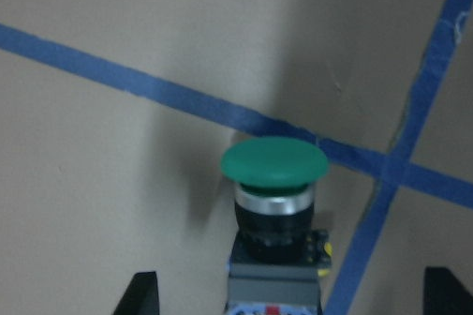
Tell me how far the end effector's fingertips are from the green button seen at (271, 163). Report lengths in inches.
I'd put it at 2 inches.
